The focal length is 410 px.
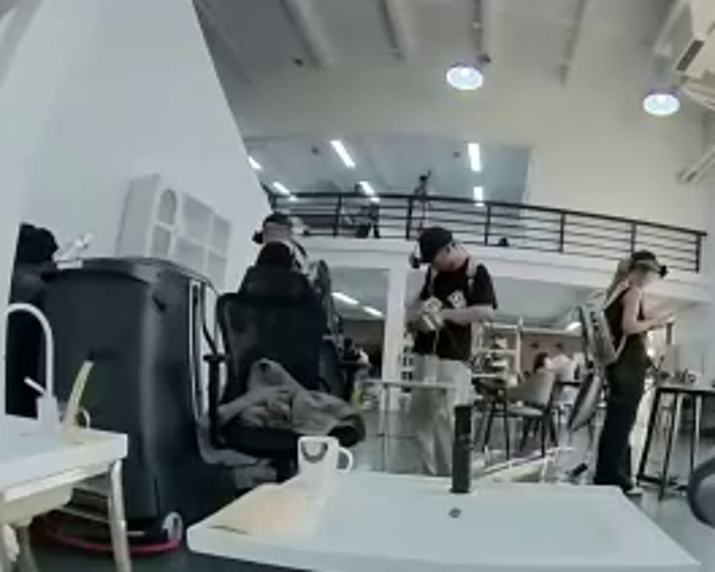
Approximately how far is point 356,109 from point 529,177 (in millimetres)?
3086

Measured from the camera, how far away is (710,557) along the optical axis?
1.016 metres

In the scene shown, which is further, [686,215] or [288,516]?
[686,215]

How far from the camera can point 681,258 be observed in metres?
5.509

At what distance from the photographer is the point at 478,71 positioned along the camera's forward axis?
5770 mm

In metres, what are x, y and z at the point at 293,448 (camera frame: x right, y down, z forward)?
(-0.263, 0.580, 1.537)

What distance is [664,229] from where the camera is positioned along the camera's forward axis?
18.622 feet

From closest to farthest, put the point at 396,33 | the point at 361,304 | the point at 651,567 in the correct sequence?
1. the point at 651,567
2. the point at 396,33
3. the point at 361,304

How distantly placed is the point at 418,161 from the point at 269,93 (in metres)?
2.905

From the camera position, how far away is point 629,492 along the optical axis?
190.0 cm

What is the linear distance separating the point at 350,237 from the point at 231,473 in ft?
19.213

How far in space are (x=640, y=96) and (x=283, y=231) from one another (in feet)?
21.937

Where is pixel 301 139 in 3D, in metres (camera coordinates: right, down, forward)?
(-1.022, -2.484, 7.656)

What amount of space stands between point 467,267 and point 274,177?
661.1 cm

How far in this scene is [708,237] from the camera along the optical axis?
5.352m

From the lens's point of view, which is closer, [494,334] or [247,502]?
[247,502]

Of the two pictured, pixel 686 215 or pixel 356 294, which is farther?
pixel 356 294

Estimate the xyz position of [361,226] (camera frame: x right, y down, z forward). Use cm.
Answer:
(5.5, -101.8, 758.3)

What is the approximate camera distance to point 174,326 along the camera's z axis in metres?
1.715

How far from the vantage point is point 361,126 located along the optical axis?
725.0cm

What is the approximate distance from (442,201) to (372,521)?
7.059 metres

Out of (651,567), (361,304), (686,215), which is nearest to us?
(651,567)

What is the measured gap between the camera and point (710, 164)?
16.898 ft
